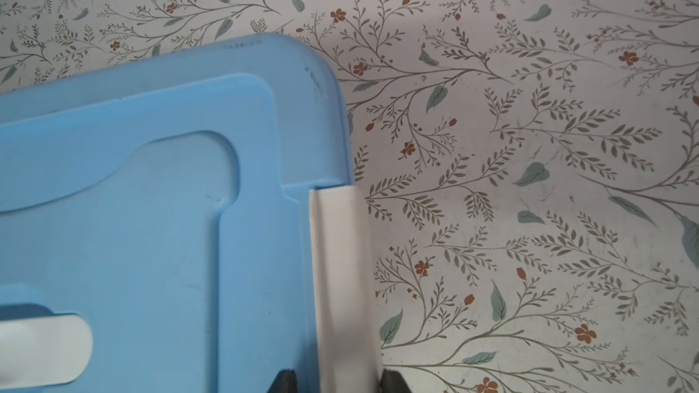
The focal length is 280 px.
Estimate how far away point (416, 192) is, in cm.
28.3
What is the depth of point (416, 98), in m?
0.30
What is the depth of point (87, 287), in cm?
11.5
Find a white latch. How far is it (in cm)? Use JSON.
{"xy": [343, 286], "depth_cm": 9.5}
